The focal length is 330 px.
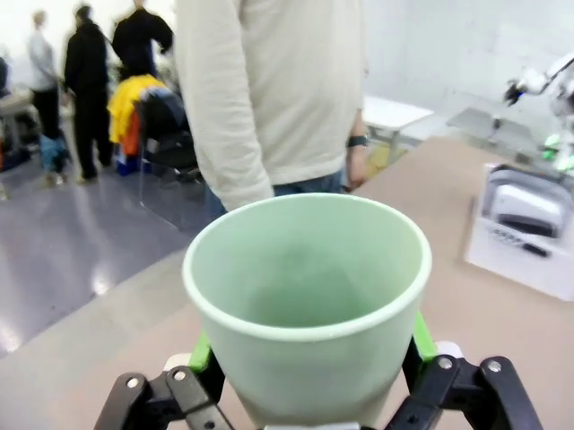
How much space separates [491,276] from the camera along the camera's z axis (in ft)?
1.277

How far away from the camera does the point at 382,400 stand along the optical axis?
0.343ft

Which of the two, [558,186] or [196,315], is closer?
[196,315]

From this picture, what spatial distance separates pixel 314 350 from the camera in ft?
0.235

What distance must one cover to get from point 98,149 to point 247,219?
9.657ft

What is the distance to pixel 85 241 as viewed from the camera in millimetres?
1765

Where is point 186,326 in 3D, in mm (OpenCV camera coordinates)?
(-101, 107, 305)

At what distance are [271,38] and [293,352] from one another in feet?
1.656

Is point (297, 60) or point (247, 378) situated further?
point (297, 60)

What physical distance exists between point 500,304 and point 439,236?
15.2cm

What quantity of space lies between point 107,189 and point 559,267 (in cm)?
271.5

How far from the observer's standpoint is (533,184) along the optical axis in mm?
475

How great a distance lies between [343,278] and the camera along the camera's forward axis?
13.7 cm

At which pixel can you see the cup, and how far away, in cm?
(307,300), 14.6 cm

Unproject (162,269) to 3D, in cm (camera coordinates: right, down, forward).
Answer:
(-65.8, 26.1, 162.6)

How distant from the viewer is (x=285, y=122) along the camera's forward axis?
1.813 ft

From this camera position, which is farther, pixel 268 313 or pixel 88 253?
pixel 88 253

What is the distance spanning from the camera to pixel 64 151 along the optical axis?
245.5 cm
